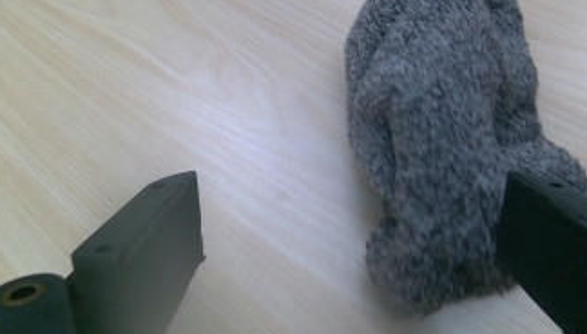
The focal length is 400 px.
Is the separation between point (69,240) and the camera under 40 centimetres? Yes or no? Yes.
How far off is point (8,6) from whoever took this picture? (Unit: cm) 26.6
Point (332,209) and point (285,89): which is further from the camera? point (285,89)
Determine whether point (240,169) is positioned farther from the camera than point (520,75). Yes or no? Yes.
